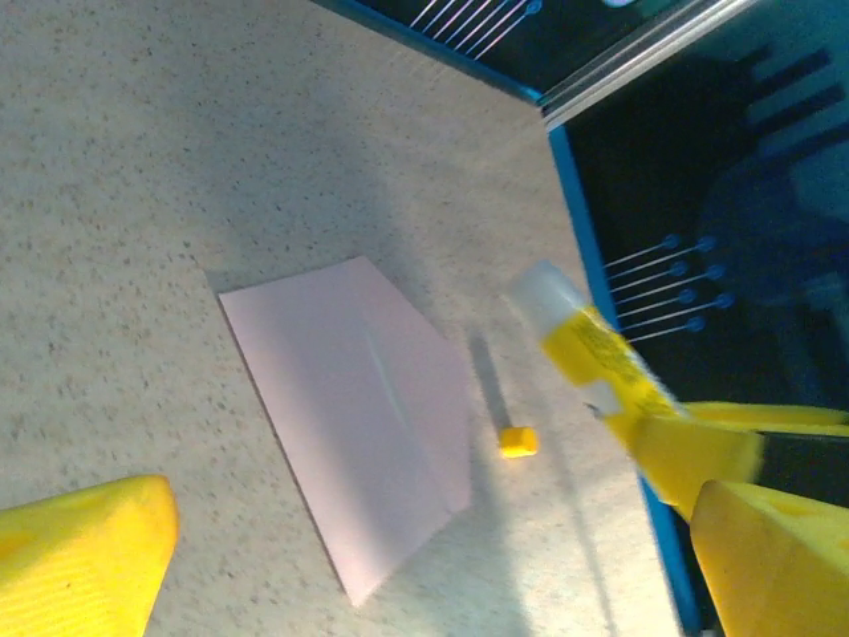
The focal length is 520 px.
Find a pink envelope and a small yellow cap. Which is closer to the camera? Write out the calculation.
Pink envelope: pixel (361, 385), depth ≈ 38.9 cm
Small yellow cap: pixel (518, 441), depth ≈ 46.2 cm
Compare the depths: 38.9 < 46.2
Answer: pink envelope
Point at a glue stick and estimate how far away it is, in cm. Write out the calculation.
Pixel: (593, 357)
Edges: (524, 273), (644, 417)
Apparent span = √((644 - 524)² + (417 - 273)²) = 187 px
Physical span ≈ 6.5 cm
Distance = focal length × physical span / apparent span = 520 × 6.5 / 187 = 18.1 cm
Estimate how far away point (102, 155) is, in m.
0.309
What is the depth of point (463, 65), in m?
0.635
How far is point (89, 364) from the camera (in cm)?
27.5
